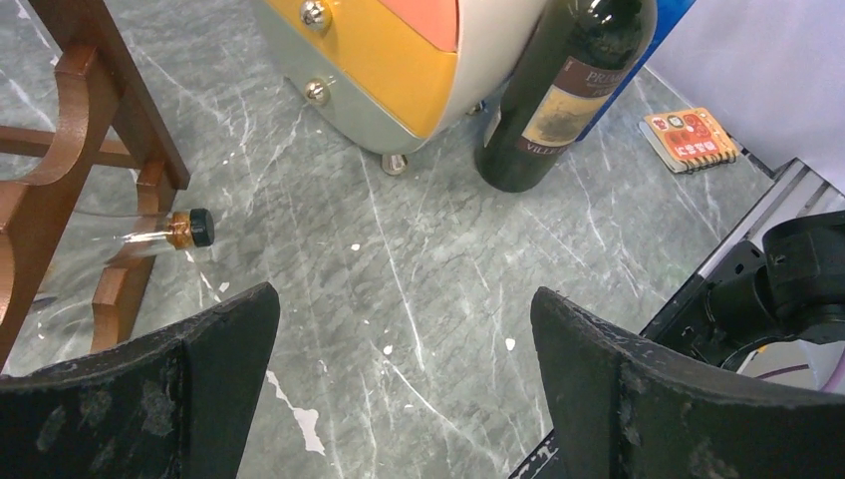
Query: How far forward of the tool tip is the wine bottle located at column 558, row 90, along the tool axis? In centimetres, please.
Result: 20
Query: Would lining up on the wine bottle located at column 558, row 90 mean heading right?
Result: yes
